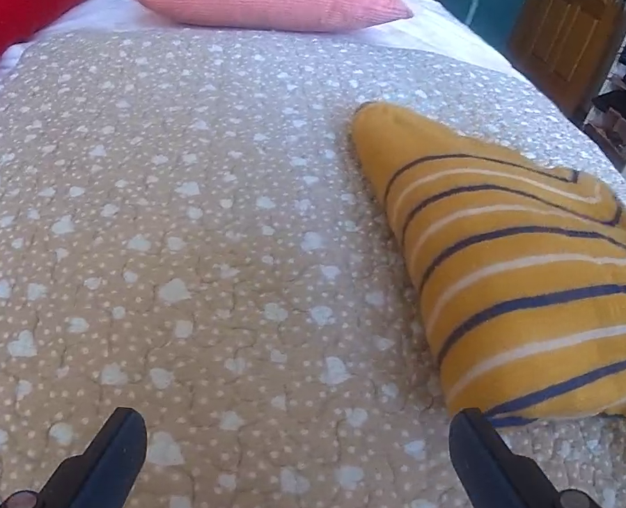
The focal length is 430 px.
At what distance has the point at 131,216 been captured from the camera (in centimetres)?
28.1

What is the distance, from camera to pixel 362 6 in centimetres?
56.4

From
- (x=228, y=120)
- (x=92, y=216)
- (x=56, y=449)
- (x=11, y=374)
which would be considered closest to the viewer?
(x=56, y=449)

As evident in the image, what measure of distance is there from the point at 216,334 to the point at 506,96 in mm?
603

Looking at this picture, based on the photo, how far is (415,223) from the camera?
24.6 cm

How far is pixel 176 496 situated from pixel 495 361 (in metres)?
0.153

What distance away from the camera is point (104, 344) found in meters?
0.207

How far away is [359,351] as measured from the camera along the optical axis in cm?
23.3

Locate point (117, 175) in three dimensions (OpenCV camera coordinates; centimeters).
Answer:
(-15.2, -6.4, 30.8)

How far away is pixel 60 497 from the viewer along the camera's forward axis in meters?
0.062

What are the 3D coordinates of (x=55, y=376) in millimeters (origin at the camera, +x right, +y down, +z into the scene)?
(-134, 61, 187)

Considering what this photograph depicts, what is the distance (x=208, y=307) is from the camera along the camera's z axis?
0.783 ft

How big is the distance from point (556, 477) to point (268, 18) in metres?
0.649

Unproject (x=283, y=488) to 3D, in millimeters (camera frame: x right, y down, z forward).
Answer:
(-13, 105, 172)

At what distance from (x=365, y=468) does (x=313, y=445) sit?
2.8 centimetres

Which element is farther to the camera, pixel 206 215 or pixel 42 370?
pixel 206 215

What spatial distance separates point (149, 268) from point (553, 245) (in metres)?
0.234

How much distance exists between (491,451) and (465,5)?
3464 millimetres

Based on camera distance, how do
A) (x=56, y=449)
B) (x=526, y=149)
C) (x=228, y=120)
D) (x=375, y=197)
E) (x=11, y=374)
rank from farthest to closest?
(x=526, y=149) → (x=228, y=120) → (x=375, y=197) → (x=11, y=374) → (x=56, y=449)

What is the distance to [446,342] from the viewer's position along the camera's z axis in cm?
19.6

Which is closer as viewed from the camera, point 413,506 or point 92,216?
point 413,506

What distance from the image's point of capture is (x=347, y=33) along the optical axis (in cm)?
67.3

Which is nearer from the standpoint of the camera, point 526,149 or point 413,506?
point 413,506
